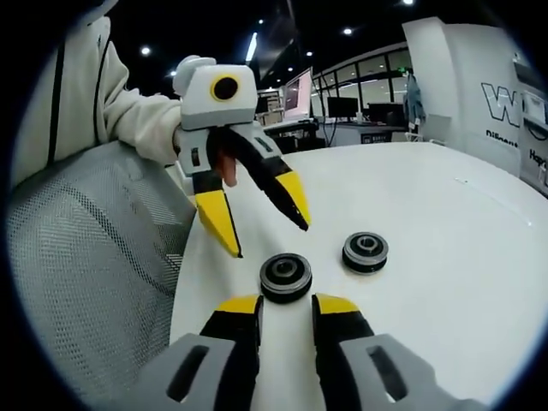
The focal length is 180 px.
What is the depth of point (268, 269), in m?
0.142
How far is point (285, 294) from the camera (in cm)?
12.2
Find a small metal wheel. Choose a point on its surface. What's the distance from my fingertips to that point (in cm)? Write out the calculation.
Where the fingertips would meet: pixel (288, 292), depth ≈ 12.5 cm
Small metal wheel: pixel (286, 274), depth ≈ 13.2 cm
Forward = object depth - fingertip depth = 13.2 - 12.5 = 0.7 cm
Right of the fingertips ≈ -0.1 cm
Down from the fingertips ≈ -1.3 cm
Distance = √(forward² + right² + down²) = √(0.7² + (-0.1)² + (-1.3)²) = 1.5 cm
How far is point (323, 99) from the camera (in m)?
4.546
